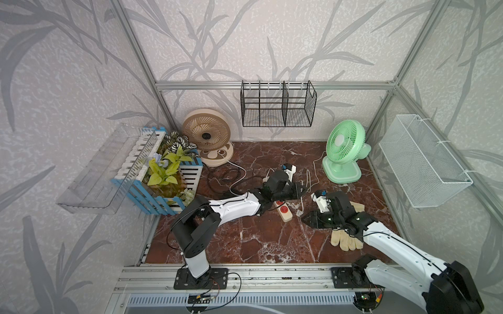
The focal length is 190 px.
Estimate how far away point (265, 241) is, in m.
0.843
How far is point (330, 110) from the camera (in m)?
1.109
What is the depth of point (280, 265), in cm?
79.5
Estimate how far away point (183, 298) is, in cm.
71.2
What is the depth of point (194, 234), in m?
0.461
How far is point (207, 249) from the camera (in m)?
0.824
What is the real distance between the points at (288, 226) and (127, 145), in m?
0.776
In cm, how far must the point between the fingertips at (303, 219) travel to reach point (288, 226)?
10.5
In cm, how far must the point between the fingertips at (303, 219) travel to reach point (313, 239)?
11.5
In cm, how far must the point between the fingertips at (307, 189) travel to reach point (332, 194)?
14.1
